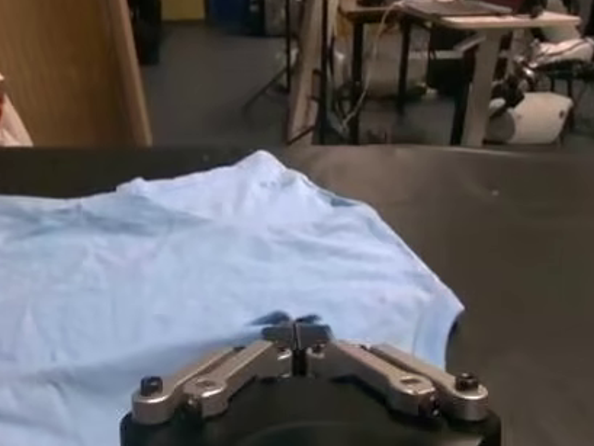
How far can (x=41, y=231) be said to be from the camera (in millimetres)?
376

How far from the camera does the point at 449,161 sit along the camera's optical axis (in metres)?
0.486

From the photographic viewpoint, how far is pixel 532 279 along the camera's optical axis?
323 millimetres

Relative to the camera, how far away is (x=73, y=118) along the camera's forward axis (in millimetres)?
1811

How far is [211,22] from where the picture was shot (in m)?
6.312

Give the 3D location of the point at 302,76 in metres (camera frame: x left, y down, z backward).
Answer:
(-0.025, -0.727, -2.368)

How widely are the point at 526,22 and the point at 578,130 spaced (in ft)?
6.008

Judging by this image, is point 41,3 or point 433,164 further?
point 41,3

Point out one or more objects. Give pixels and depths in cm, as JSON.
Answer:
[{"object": "shirt", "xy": [95, 278], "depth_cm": 32.5}]

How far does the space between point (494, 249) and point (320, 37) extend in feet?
6.827

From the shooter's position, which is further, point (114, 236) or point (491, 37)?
point (491, 37)

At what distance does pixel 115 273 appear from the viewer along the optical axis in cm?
32.9

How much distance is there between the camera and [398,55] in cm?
372.1

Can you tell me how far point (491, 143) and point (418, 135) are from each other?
1.339 feet

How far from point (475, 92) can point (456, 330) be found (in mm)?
1406

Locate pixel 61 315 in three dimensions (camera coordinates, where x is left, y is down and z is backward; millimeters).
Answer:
(149, 59, -293)

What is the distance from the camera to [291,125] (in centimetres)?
260.6

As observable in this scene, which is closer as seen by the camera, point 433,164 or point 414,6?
point 433,164
